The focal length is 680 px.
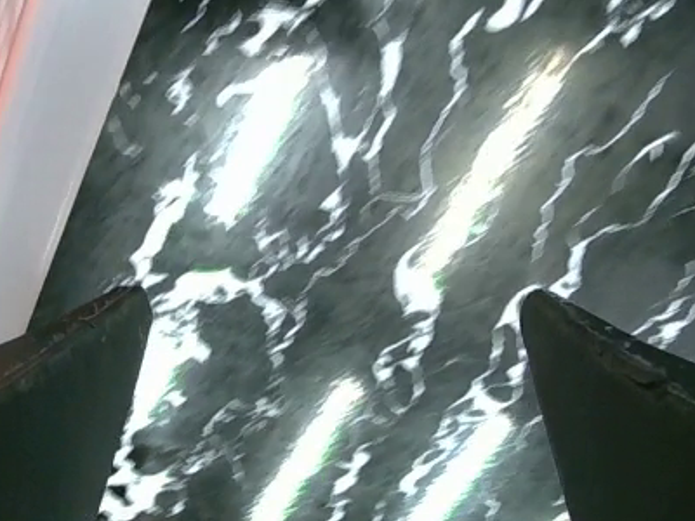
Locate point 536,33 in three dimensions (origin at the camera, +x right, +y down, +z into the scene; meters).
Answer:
(0.060, -0.072, 0.211)

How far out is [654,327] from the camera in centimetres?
30.3

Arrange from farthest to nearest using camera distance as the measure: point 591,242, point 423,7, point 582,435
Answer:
point 591,242 → point 423,7 → point 582,435

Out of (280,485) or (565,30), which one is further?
(280,485)

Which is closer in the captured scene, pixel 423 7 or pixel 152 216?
pixel 423 7

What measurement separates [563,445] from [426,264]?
140 mm

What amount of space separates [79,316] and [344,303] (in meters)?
0.151

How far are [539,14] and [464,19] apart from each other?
25 mm

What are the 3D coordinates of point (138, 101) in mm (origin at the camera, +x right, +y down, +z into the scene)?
(-63, -48, 199)

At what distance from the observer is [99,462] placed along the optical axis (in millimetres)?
124

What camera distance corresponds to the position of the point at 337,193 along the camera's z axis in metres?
0.232

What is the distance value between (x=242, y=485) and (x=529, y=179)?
185 mm

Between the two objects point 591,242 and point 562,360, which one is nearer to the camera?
point 562,360

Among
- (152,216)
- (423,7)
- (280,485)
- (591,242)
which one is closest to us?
(423,7)

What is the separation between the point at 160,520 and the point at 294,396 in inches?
3.69

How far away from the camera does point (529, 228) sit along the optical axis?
25.7 cm

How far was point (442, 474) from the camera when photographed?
336mm

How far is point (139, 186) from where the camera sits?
0.707 ft

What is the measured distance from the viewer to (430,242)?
0.251m

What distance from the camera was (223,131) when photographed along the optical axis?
210 mm

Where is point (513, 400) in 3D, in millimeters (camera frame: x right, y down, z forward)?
(75, 63, 314)

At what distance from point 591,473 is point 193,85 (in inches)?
5.95

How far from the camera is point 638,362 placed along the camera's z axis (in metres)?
0.100
